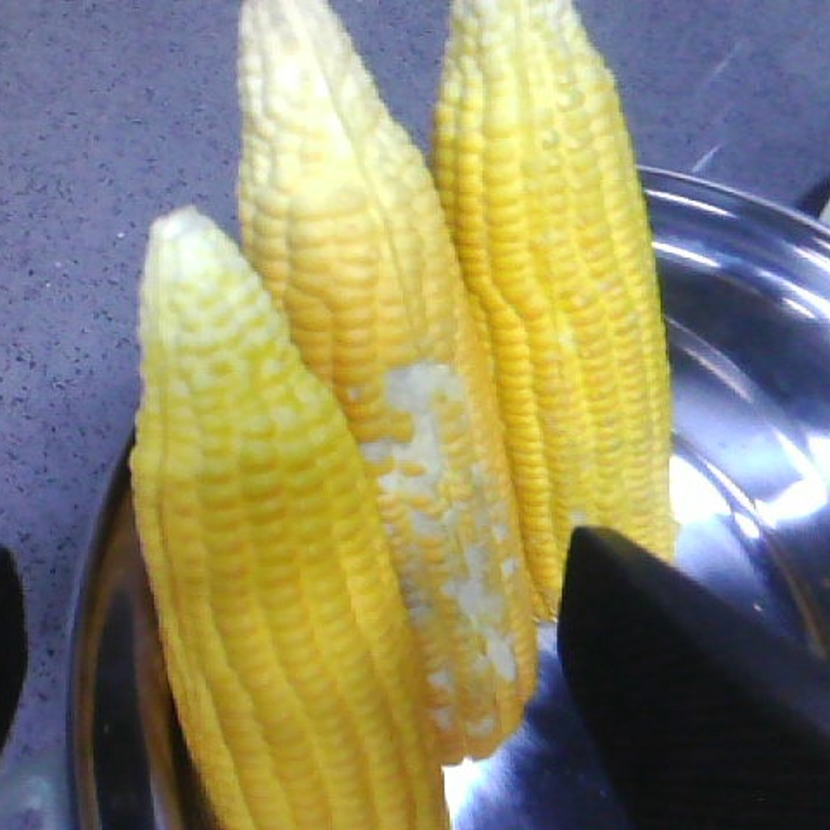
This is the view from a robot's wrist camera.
To aim at the bright yellow husked corn cob at (538,182), where should the TCP go, across and up or down (centimeters)? Answer: right by 5.1 cm, then up by 4.5 cm
I need the approach-axis distance from the fingertips to the bright yellow husked corn cob at (538,182). Report lengths in centimeters. Answer: 7.4 cm
